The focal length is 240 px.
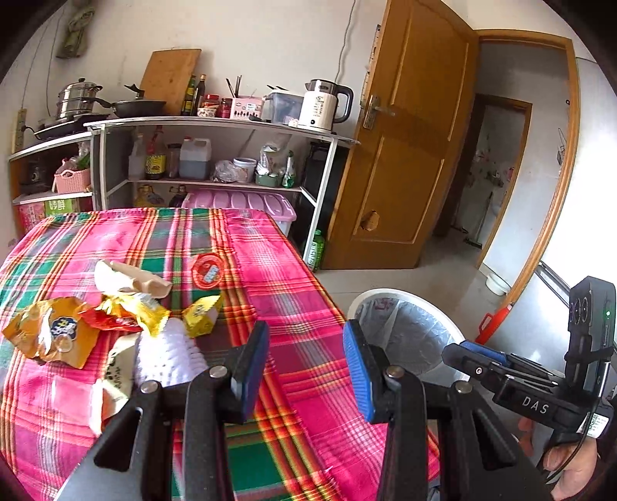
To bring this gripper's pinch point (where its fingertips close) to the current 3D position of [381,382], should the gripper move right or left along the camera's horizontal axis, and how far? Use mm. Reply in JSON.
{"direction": "right", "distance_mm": 27}

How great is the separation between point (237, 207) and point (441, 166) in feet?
4.02

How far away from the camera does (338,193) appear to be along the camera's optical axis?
1143 millimetres

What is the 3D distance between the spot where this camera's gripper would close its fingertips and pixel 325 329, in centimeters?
14.3

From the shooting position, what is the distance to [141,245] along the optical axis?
31.7 centimetres

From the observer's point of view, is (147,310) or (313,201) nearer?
(147,310)

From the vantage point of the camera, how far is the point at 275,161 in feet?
3.75

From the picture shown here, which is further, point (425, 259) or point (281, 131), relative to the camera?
point (425, 259)

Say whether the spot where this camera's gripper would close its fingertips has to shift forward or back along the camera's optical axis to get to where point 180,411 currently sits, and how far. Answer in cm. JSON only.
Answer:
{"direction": "back", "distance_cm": 7.0}

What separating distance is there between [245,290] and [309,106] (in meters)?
0.87

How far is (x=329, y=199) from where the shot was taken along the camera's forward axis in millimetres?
1213

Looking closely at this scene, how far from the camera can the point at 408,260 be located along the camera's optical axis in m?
1.56

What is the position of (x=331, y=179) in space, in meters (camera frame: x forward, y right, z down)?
(1.167, 0.137, -0.446)

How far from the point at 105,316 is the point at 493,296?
241.1 cm

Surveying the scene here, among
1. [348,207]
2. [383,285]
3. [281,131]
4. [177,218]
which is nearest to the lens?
[177,218]

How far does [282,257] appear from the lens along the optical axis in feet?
1.24

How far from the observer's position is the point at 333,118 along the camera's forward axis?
0.85 metres

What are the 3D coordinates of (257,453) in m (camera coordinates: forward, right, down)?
(0.133, -0.035, 0.139)

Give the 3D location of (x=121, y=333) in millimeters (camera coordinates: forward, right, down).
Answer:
(180, -186, 69)

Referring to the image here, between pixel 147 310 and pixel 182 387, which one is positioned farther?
pixel 147 310

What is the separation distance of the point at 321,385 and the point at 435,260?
6.889 feet

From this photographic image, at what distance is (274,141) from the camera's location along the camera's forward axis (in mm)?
1026

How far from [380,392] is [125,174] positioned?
4.514 ft

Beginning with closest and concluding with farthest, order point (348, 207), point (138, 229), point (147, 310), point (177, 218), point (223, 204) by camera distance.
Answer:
point (147, 310) → point (138, 229) → point (177, 218) → point (223, 204) → point (348, 207)

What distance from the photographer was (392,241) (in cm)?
142.0

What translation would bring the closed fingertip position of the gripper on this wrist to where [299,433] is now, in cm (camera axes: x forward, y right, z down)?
(2.3, -0.4, 9.9)

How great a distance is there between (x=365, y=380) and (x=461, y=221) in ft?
11.34
